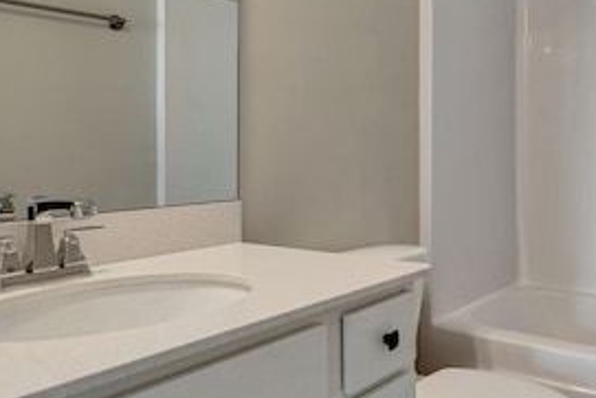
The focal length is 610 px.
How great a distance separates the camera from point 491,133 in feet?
8.06

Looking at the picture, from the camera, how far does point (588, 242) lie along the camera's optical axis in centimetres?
244

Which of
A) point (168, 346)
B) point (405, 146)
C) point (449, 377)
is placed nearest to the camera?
point (168, 346)

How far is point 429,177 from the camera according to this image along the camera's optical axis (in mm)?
2108

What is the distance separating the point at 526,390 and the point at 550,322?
3.41 feet

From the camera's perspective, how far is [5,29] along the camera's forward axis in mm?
1211

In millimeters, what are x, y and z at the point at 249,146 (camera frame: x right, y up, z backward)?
(-105, 138, -1593)

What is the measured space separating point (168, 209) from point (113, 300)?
0.93ft

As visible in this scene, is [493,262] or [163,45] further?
[493,262]

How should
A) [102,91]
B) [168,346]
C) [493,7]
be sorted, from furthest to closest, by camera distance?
[493,7], [102,91], [168,346]

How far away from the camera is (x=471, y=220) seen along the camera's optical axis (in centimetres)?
234

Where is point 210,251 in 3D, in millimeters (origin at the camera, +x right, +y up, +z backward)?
(-175, -112, -1429)

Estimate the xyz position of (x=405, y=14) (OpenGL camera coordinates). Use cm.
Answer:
(38, 64, -203)

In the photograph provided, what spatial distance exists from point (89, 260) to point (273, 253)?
0.35 m

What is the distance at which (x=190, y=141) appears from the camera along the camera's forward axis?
4.86ft

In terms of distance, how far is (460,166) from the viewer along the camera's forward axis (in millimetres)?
2272

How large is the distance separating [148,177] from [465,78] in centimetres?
136

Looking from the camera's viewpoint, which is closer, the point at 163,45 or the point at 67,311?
the point at 67,311

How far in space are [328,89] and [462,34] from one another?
2.59 ft

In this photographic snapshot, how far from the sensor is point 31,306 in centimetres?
112

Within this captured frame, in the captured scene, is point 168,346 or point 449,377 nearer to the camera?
point 168,346

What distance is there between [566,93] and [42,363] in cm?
234

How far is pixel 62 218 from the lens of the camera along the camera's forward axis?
1274 millimetres
